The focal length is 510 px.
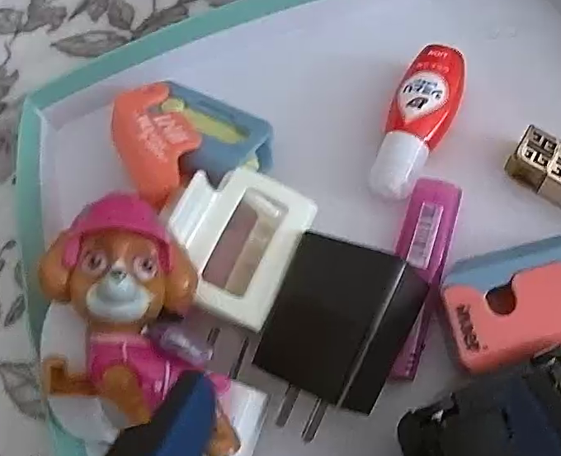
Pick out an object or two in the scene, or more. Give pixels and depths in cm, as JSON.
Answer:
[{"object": "red-capped bottle", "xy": [420, 115], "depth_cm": 19.8}, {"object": "pink puppy toy", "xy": [119, 287], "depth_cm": 13.2}, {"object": "black plug adapter", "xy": [340, 320], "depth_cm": 15.7}, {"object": "orange case", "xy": [176, 139], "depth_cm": 20.1}, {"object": "coral-and-blue case", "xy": [539, 300], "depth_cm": 16.1}, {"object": "white compact", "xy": [243, 246], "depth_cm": 17.9}]

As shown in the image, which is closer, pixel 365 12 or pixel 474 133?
pixel 474 133

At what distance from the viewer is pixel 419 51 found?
0.776ft

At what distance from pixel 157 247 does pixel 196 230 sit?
0.083 ft

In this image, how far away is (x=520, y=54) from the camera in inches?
8.99

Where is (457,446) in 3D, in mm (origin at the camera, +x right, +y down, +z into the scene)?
(55, 71, 145)

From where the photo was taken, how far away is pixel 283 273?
6.93 inches

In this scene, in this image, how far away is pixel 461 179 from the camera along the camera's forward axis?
20.7 cm

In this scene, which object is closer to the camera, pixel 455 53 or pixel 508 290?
pixel 508 290

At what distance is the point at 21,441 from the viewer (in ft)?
0.644

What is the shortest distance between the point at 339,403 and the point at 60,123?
0.206 m

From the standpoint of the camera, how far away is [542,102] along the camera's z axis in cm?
21.6

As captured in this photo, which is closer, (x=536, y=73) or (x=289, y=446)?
(x=289, y=446)

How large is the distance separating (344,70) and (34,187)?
0.521 ft

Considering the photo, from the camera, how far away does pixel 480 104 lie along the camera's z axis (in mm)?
220

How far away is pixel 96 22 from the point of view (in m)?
0.291

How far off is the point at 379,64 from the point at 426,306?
123 millimetres

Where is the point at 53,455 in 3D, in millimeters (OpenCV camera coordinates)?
(-104, 97, 192)
